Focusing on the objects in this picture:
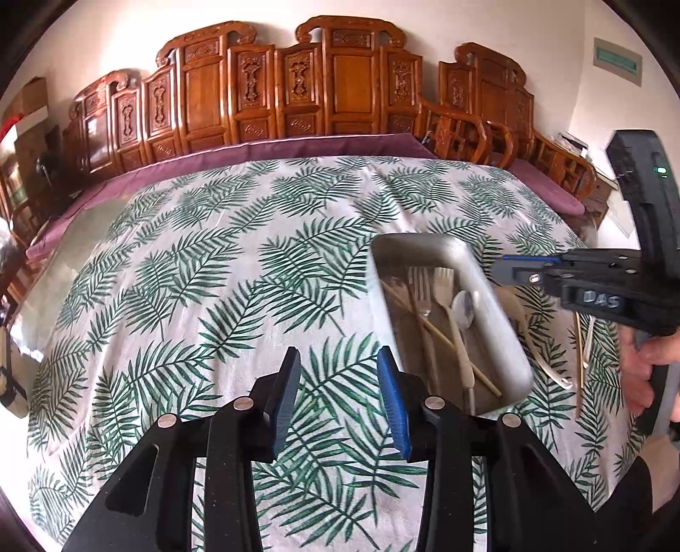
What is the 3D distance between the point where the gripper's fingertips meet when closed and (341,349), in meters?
0.124

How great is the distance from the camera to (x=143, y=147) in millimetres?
904

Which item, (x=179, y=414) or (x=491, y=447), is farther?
(x=179, y=414)

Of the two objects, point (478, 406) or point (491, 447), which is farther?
point (478, 406)

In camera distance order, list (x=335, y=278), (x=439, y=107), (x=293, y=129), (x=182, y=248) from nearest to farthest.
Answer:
1. (x=335, y=278)
2. (x=182, y=248)
3. (x=439, y=107)
4. (x=293, y=129)

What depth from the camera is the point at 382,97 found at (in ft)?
3.215

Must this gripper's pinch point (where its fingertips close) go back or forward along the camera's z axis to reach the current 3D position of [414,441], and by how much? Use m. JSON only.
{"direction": "back", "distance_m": 0.060}

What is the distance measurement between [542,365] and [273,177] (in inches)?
22.13

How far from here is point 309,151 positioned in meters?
0.891

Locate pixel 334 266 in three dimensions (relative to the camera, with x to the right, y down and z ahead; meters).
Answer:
(-0.006, -0.028, 0.327)

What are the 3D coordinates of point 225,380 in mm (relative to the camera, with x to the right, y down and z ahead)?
(-109, 88, 223)

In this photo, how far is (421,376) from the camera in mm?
232

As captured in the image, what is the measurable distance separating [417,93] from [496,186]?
32.16 inches

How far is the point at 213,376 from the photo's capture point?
0.224 meters

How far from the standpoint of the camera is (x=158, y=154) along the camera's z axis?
3.130 feet

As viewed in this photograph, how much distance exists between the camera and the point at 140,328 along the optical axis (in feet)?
0.823

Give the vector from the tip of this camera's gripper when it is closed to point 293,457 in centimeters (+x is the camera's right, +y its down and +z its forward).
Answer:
(-3.8, 10.4, 5.1)

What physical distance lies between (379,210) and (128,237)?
18.54 inches

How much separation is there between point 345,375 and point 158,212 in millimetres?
481

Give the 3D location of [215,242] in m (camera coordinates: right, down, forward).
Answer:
(-0.187, -0.070, 0.357)

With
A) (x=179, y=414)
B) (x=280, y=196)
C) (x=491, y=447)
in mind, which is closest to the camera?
(x=491, y=447)

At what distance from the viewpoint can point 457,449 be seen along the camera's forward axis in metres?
0.060

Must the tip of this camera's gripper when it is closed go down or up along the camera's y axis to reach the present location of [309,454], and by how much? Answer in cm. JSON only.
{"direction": "down", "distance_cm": 10.2}

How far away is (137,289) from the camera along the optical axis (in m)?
0.291

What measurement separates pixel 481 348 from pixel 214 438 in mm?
269

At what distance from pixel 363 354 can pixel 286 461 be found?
125 millimetres

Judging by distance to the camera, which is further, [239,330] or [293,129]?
[293,129]
